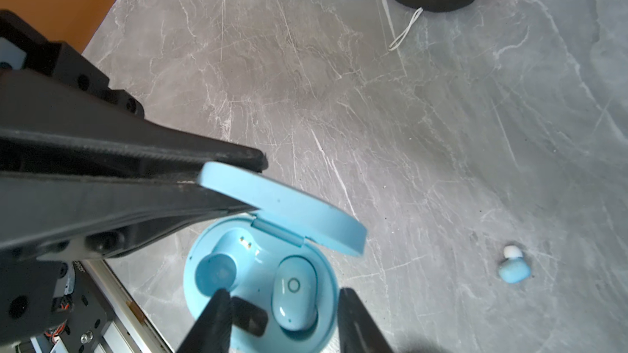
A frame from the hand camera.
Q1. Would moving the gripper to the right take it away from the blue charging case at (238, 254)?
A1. yes

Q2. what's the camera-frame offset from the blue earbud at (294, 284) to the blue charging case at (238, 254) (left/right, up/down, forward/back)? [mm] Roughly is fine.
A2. 21 to the left; 4 up; 14 forward

